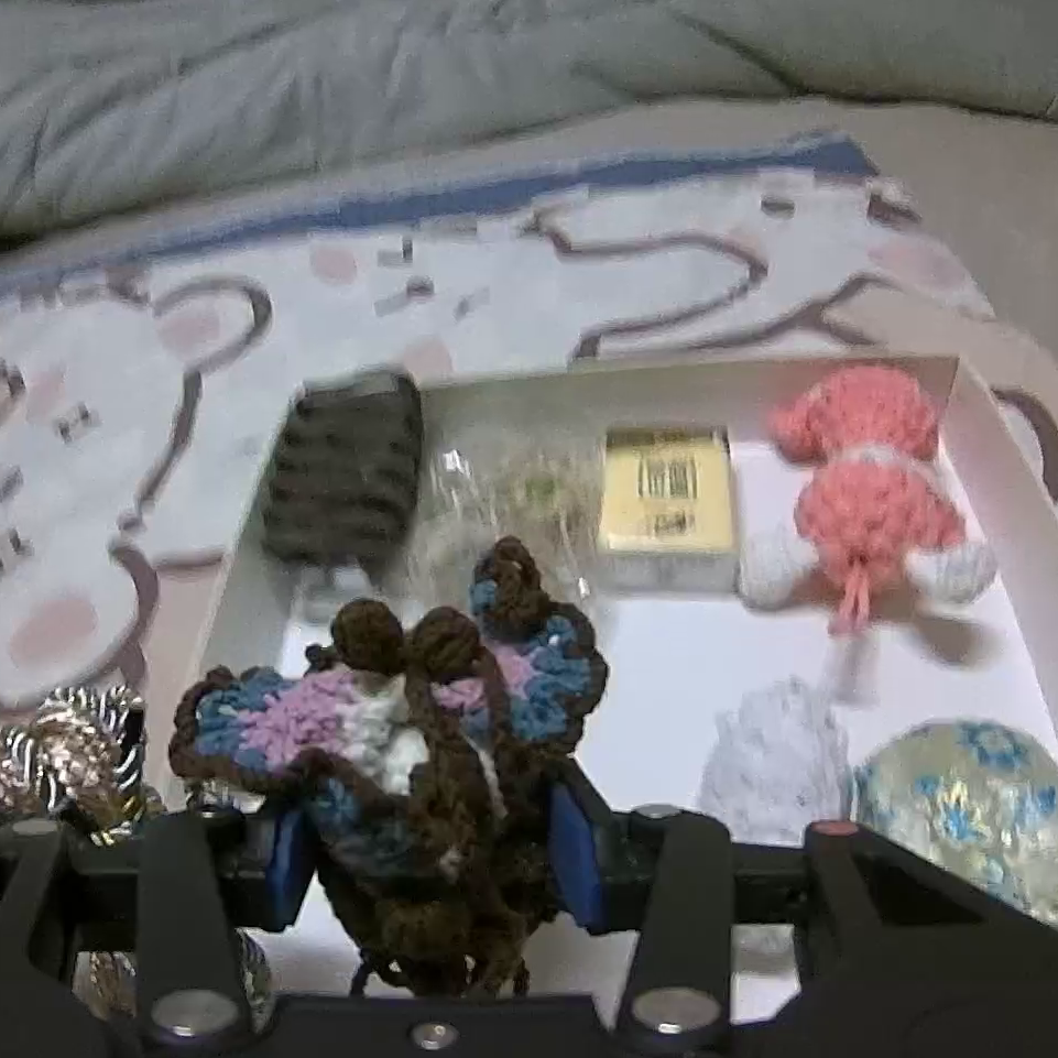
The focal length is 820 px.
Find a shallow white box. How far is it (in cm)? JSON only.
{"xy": [1026, 656], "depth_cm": 26.2}
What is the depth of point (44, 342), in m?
0.52
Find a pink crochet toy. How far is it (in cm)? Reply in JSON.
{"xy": [873, 517], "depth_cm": 26.5}
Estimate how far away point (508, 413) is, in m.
0.35
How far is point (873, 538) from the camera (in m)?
0.27
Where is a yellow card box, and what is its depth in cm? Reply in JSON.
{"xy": [665, 478], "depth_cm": 32.0}
